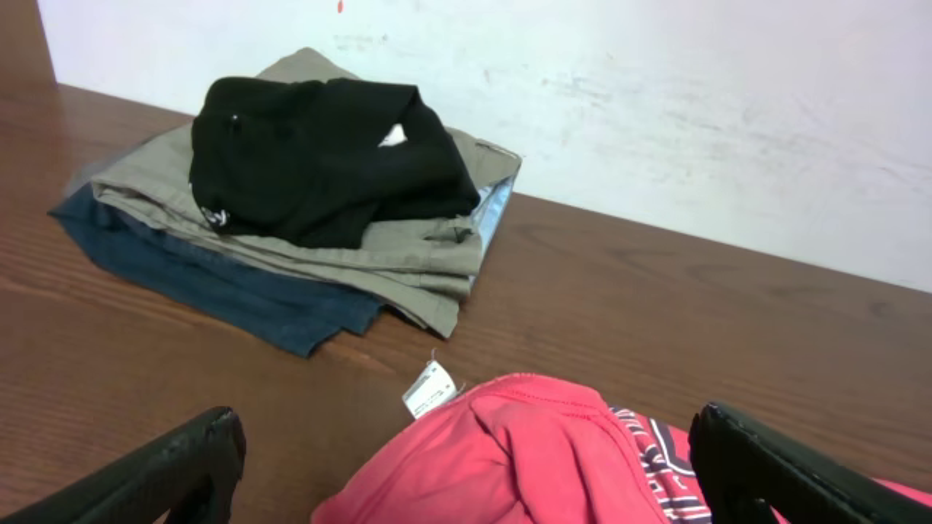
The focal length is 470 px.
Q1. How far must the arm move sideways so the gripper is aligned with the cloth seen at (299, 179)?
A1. left by 11.9 cm

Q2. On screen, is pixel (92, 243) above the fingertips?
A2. yes

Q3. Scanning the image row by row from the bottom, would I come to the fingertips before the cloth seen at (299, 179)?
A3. yes

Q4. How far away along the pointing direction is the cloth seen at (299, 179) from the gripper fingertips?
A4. 25.0 cm

